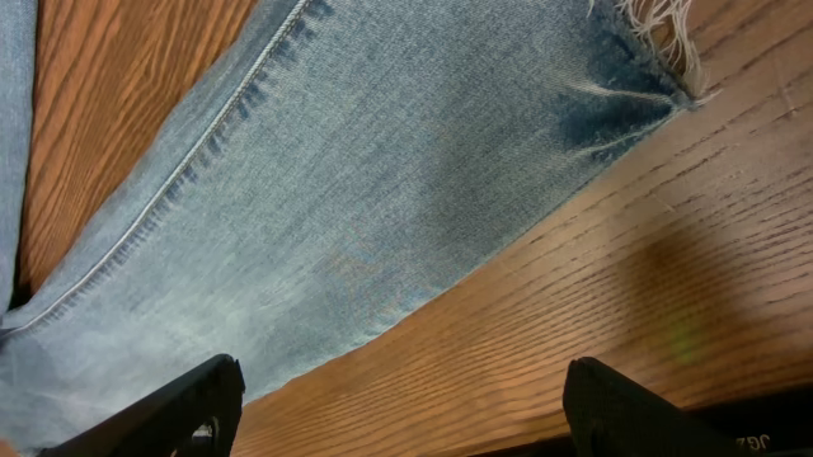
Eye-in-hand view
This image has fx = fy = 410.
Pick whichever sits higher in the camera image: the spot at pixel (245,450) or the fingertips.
The fingertips.
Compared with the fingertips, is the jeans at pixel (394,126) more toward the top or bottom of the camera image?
Top.
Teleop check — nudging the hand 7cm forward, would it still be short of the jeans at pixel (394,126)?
Yes.
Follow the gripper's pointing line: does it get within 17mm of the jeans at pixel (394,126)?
No.
